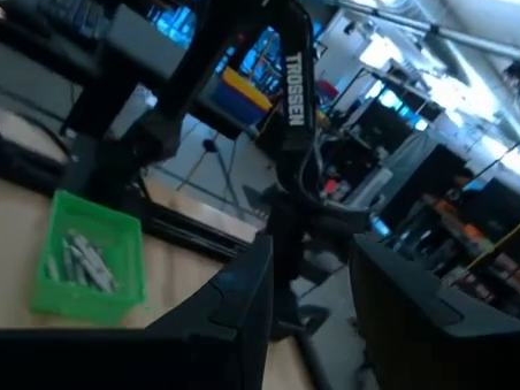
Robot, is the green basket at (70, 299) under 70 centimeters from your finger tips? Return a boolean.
true
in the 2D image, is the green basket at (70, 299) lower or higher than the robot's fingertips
lower
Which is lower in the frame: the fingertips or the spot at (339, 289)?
the spot at (339, 289)
